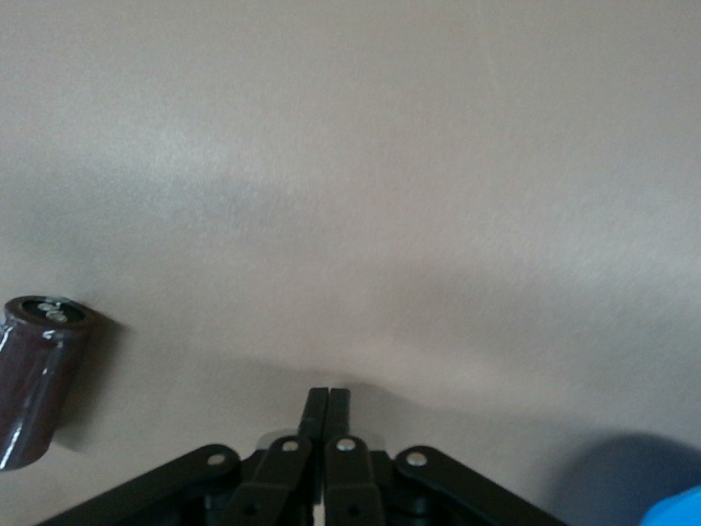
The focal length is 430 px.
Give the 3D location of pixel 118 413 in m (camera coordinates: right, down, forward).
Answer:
(-0.101, 0.063, 0.181)

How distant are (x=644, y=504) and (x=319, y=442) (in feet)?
0.442

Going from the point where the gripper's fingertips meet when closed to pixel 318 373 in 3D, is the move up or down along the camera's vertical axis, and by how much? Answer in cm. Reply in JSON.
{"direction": "up", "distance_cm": 2.0}

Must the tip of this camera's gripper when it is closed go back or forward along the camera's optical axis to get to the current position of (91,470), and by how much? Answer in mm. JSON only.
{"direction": "forward", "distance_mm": 20}

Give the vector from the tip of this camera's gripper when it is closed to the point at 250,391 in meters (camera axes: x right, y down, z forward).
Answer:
(-0.032, -0.011, 0.011)

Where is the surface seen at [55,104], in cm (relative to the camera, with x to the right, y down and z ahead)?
(-12.4, -6.7, 17.4)

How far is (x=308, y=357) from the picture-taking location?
0.172m

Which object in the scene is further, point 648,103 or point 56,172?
point 56,172

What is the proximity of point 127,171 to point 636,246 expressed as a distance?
0.202m

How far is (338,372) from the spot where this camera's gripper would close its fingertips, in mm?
22

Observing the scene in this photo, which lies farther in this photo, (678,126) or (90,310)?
(90,310)

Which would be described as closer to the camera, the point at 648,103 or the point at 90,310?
the point at 648,103

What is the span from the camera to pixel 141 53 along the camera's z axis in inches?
6.68

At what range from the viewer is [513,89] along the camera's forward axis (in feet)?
0.520

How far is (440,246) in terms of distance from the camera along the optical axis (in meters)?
0.164

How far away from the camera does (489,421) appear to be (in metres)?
0.167

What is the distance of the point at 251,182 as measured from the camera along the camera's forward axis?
16.9cm

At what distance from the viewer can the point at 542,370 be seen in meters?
0.164

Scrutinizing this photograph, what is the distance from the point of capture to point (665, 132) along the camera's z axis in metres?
0.155

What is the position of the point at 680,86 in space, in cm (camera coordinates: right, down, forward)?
(11.9, -6.6, 15.3)

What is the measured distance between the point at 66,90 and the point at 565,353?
0.227 meters

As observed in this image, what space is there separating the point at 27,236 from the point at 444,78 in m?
0.184

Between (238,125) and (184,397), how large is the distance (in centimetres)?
11.4

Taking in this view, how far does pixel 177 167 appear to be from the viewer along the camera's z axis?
0.562ft

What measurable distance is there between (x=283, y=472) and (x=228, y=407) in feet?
0.265
